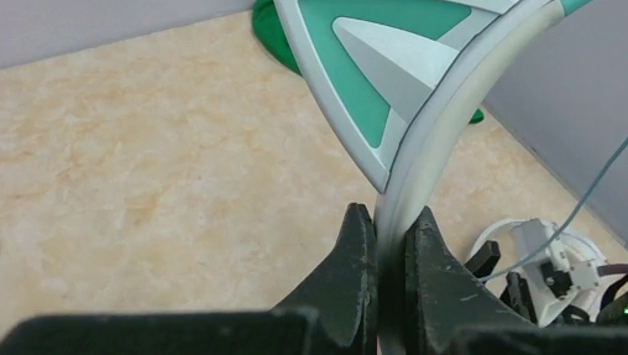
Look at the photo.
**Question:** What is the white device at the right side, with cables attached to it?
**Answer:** Part of a robot arm

**Question:** i need the depth for the cat ear located at <382, 51>
[millimeters] Leave out the unit.
**Answer:** 113

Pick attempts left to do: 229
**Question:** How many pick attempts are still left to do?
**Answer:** 229 pick attempts

**Question:** Identify the one closer to the camera: the spot at <134, 175> or the pale headband located at <444, 120>.
**Answer:** pale headband located at <444, 120>

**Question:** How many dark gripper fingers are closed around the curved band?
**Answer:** Two dark fingers are closed around it.

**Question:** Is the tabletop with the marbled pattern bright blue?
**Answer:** No, the marbled tabletop is beige.

